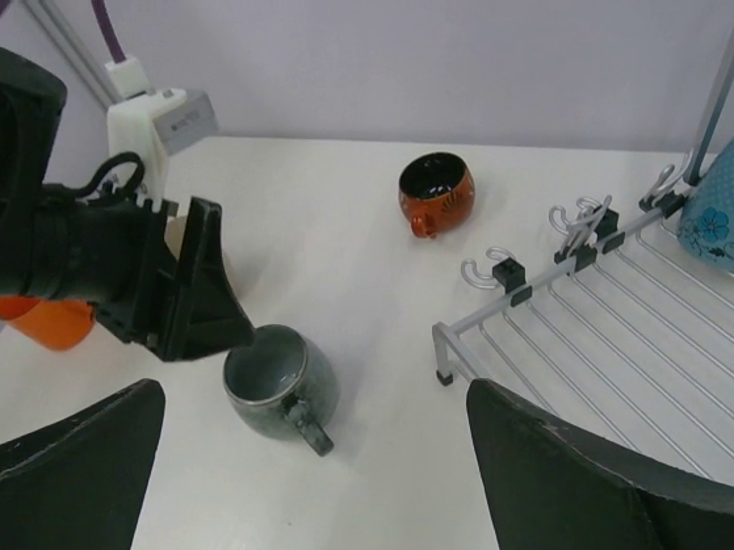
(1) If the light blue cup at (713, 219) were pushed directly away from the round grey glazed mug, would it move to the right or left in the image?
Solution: Right
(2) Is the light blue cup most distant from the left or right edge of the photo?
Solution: Left
